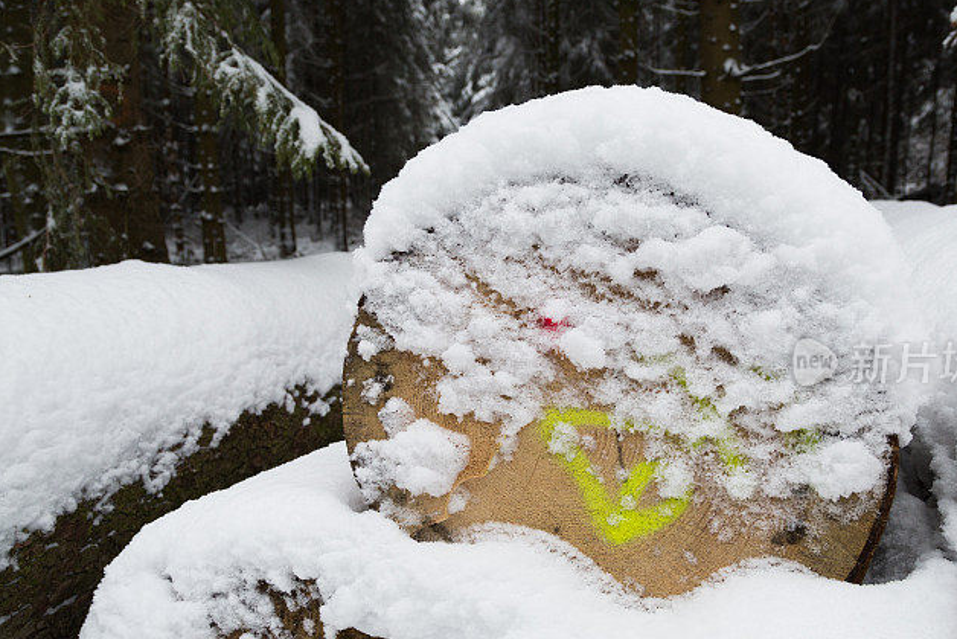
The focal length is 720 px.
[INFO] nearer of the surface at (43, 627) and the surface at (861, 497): surface at (861, 497)
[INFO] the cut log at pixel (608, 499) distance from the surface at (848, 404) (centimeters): 21.7
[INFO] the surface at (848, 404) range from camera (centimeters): 59.2
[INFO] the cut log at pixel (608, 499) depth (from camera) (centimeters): 64.6
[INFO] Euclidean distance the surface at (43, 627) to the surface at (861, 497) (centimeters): 101.0
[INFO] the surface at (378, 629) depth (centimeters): 59.2
